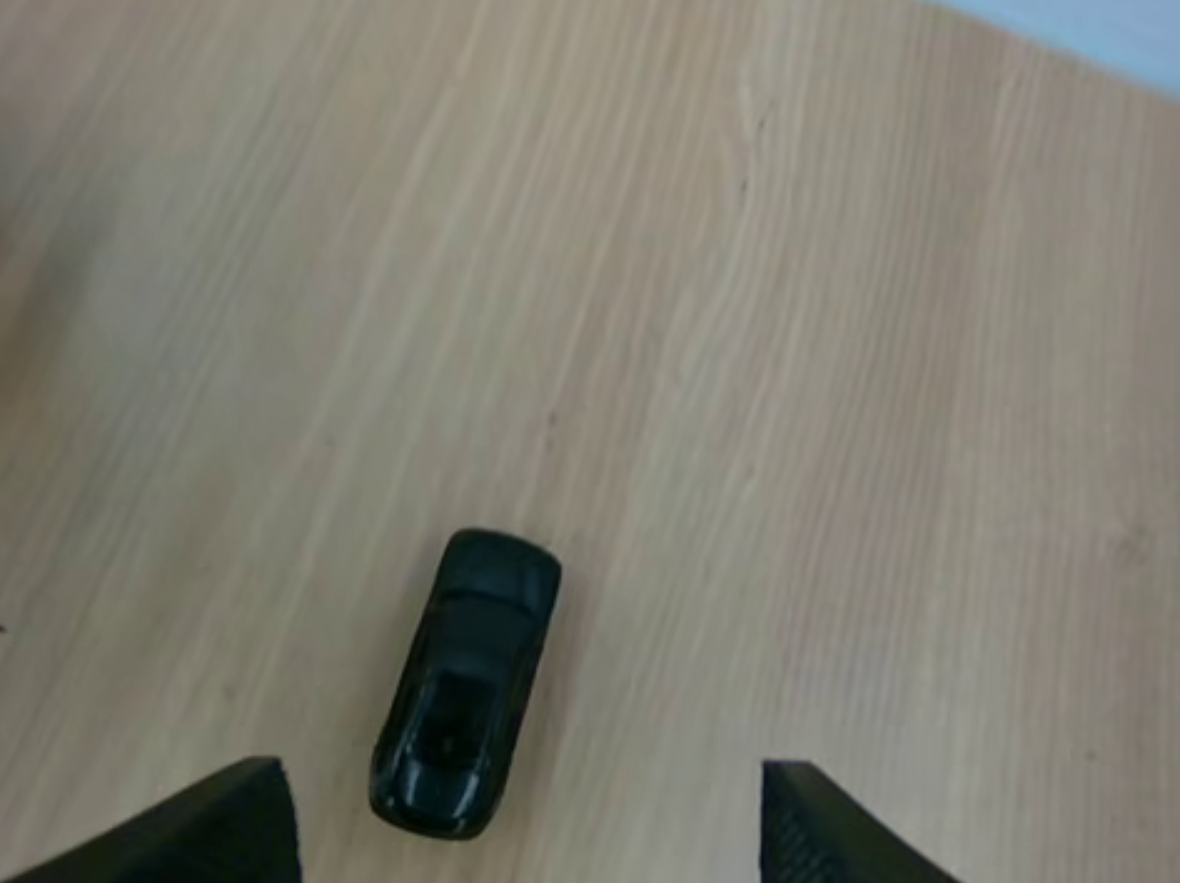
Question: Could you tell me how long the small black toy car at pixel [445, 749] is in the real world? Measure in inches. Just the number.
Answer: 2.6

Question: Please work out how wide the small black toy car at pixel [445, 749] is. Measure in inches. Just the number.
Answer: 1.0

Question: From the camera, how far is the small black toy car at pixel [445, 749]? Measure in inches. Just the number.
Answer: 7.8

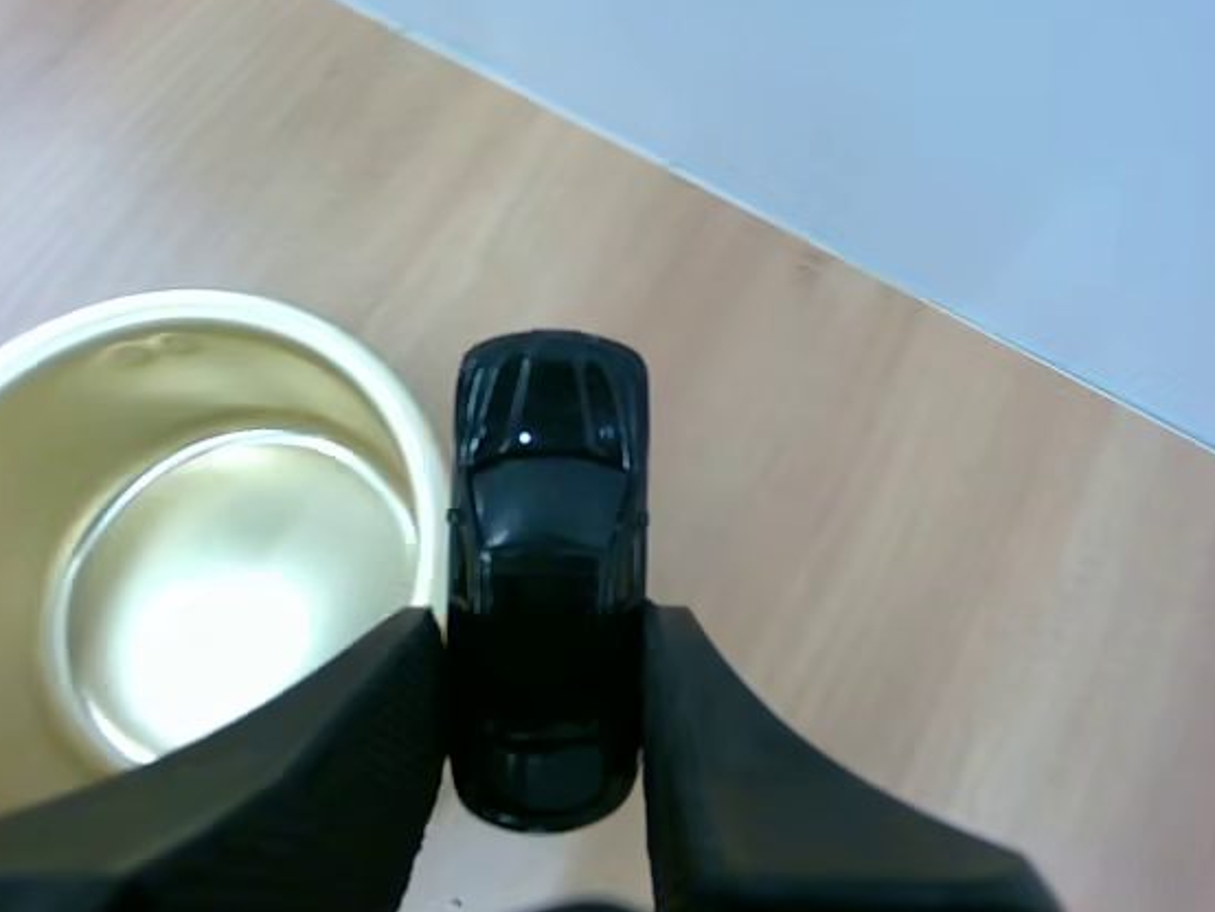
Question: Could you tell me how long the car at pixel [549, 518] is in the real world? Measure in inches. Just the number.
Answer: 2.6

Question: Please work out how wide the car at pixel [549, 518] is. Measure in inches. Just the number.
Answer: 1.0

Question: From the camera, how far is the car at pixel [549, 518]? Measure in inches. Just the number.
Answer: 4.3

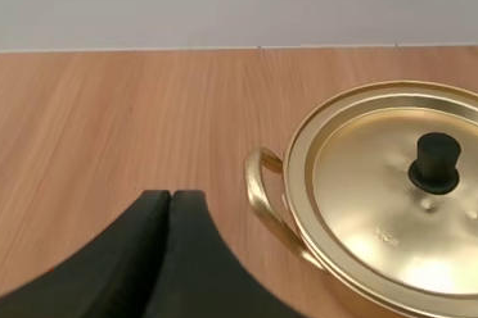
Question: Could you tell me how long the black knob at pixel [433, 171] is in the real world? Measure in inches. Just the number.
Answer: 1.3

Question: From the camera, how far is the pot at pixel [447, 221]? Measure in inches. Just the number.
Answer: 10.5

